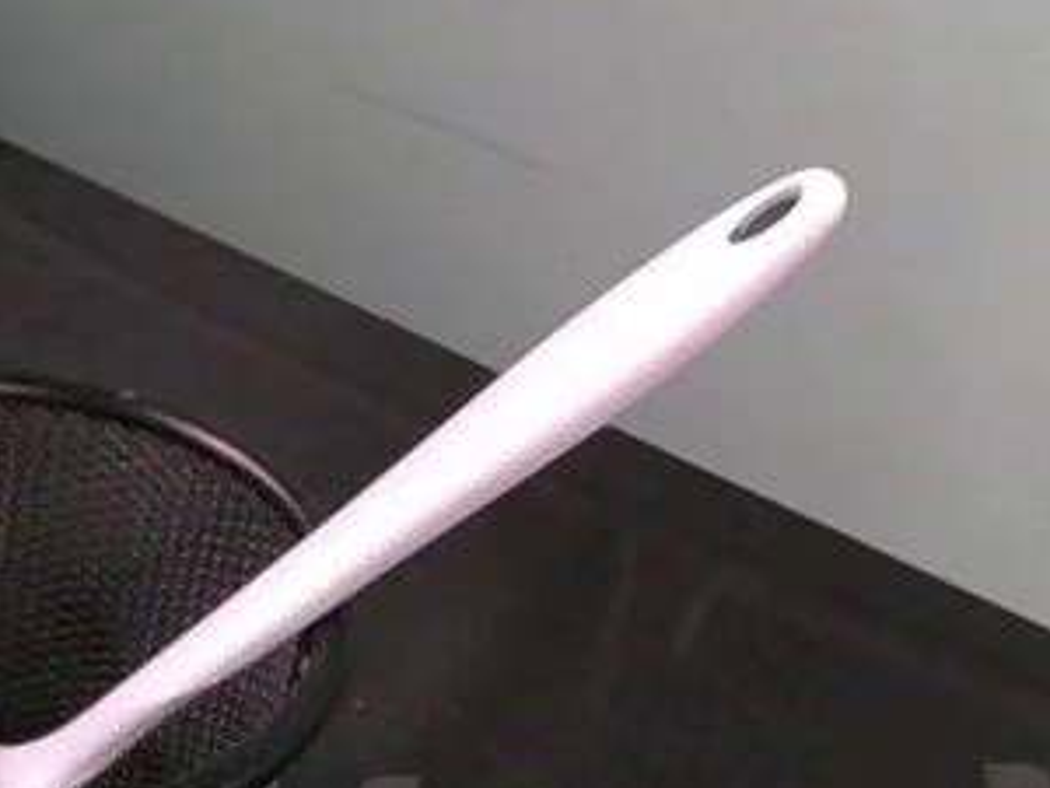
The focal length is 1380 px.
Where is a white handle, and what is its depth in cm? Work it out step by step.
Position in the image: (635, 337)
Opposite edges: (66, 763), (838, 183)
Size in pixels = sqrt((838 - 66)**2 + (763 - 183)**2) = 966 px
Actual size ~ 12.5 cm
Depth = focal length * actual size / size in pixels = 1380 * 12.5 / 966 = 17.9 cm
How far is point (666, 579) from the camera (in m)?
0.379
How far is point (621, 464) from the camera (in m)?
0.419
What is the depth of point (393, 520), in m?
0.170
